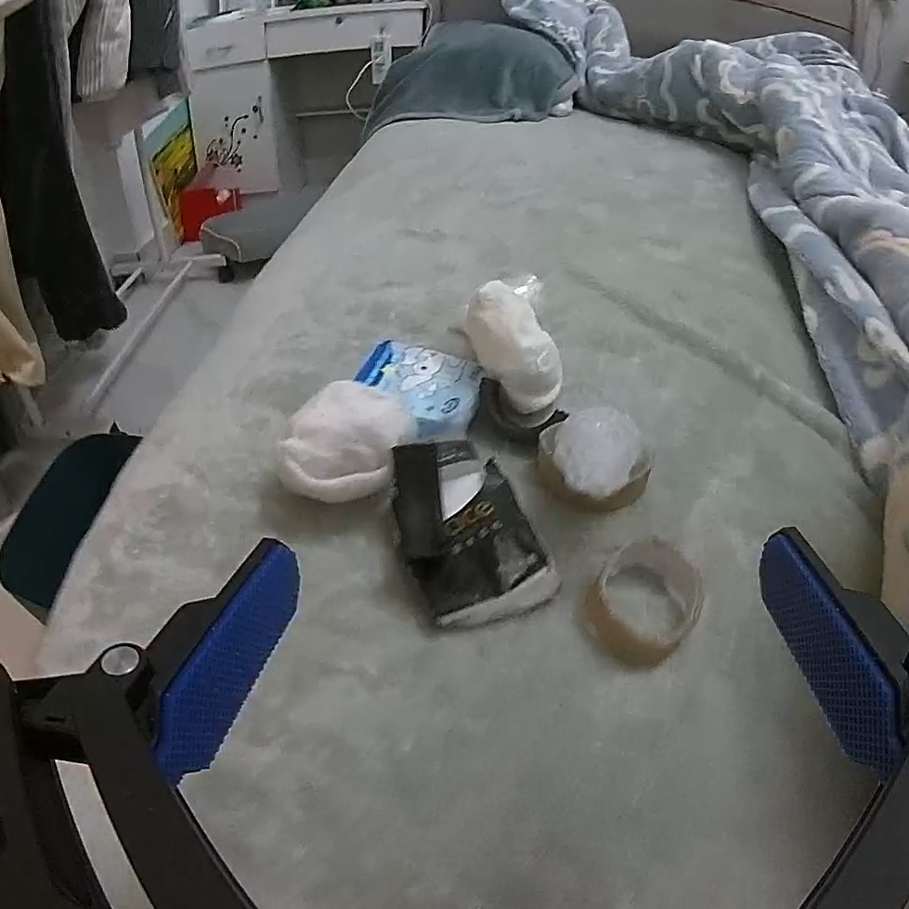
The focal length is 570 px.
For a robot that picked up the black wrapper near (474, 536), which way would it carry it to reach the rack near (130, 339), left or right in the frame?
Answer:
Left
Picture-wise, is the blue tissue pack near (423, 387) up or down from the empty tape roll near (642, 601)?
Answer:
Up
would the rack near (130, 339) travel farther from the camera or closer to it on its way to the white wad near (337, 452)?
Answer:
Closer
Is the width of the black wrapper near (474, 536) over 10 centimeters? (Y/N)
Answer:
N
